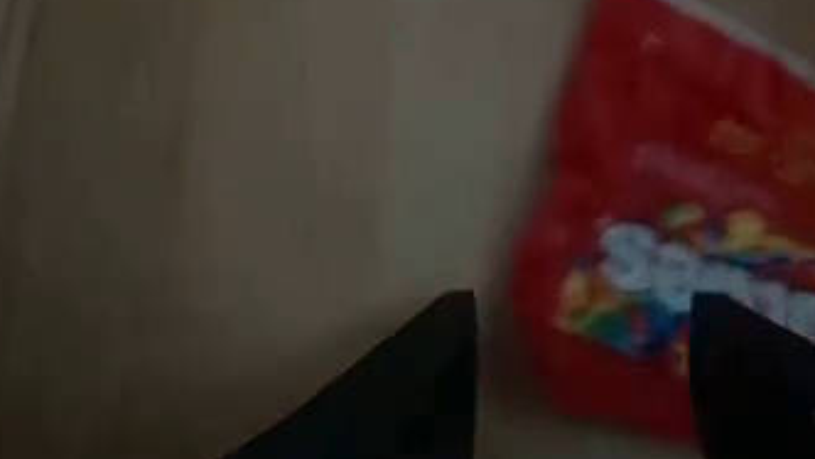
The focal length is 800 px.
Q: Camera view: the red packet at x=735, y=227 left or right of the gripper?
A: right
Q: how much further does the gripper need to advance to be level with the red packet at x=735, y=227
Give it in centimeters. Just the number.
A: 2.5
